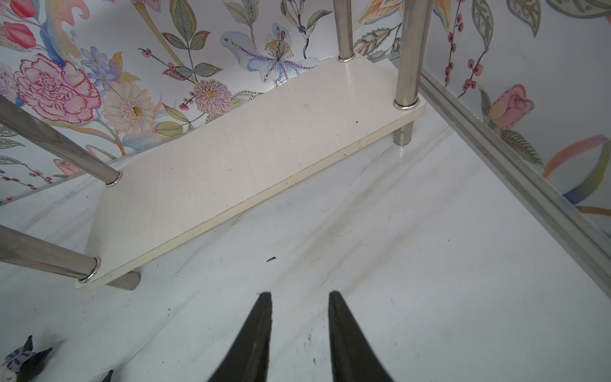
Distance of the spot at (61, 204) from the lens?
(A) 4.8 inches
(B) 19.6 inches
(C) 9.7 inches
(B)
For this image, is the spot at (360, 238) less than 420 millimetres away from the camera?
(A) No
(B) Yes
(B)
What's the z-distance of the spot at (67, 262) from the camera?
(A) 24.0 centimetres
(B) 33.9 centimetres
(A)
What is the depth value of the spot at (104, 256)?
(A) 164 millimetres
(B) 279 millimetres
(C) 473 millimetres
(B)
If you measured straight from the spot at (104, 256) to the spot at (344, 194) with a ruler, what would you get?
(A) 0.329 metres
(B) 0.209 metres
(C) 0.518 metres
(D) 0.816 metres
(A)
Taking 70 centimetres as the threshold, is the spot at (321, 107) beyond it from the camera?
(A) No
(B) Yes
(A)
